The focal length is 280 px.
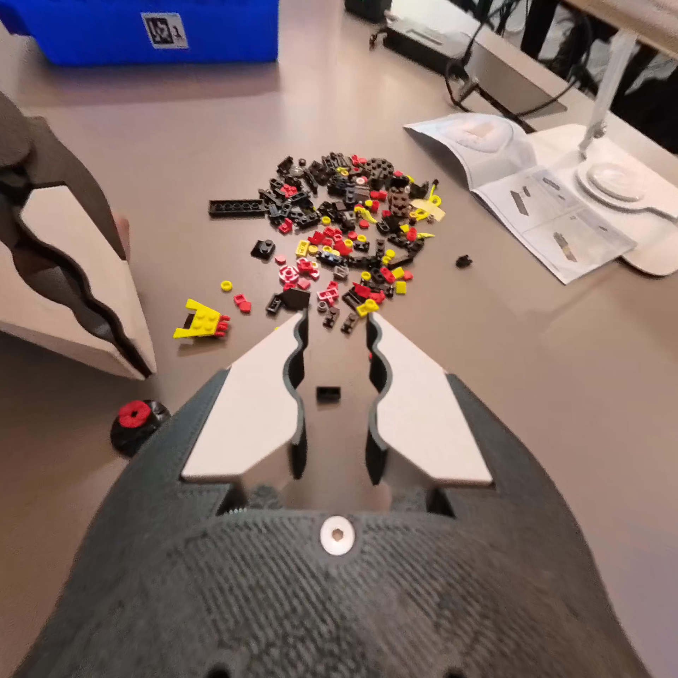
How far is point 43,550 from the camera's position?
144 millimetres

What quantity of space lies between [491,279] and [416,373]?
0.20 meters

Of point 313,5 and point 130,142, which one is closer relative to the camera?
point 130,142

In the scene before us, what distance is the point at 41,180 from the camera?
13.4 cm

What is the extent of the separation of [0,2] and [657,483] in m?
0.69

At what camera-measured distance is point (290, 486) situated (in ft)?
0.55

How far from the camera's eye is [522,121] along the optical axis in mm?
384

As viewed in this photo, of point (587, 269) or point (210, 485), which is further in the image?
point (587, 269)

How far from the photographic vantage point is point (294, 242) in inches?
9.85

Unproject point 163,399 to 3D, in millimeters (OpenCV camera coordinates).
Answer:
(-112, 39, 181)

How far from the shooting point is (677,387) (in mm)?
222

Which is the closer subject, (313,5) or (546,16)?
(313,5)

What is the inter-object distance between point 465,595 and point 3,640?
0.21m

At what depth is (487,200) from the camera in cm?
29.5

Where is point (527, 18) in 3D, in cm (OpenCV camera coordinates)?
(104.9, -177.8, 158.0)

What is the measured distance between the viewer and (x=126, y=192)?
0.26 m

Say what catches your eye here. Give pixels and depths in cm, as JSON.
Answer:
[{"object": "blue bin", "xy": [147, 33], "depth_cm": 32.8}, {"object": "grey table", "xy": [513, 367], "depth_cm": 21.6}, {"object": "small black brick", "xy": [328, 395], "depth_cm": 19.0}, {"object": "open instruction booklet", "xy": [532, 190], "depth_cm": 30.6}]

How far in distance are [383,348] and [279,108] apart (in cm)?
37.6
